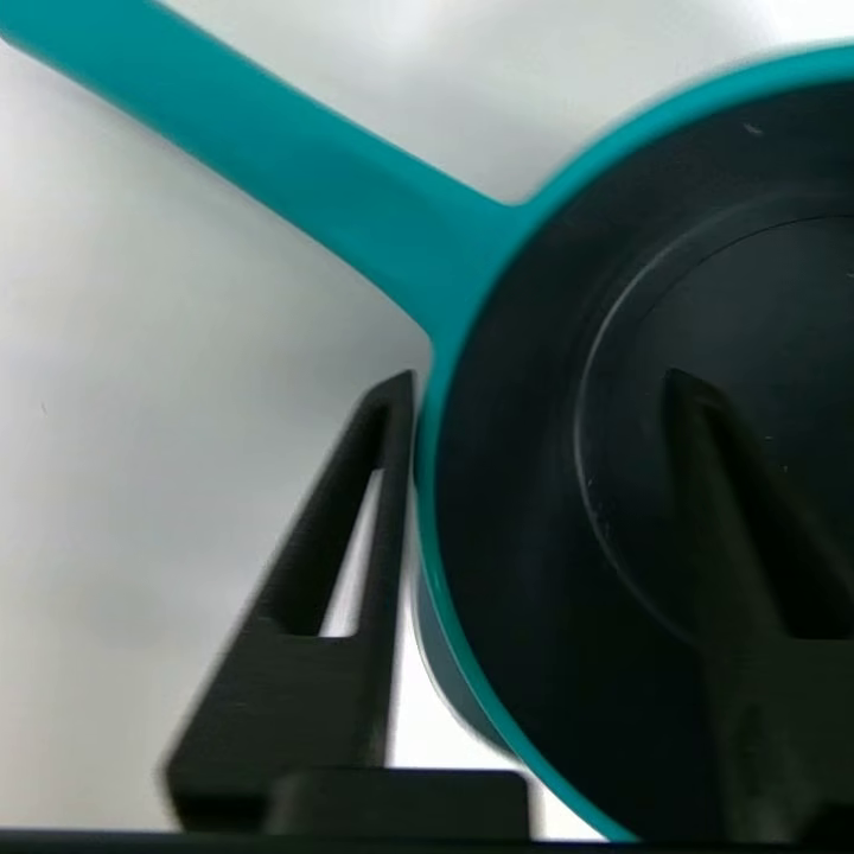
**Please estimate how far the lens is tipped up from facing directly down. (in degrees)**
11

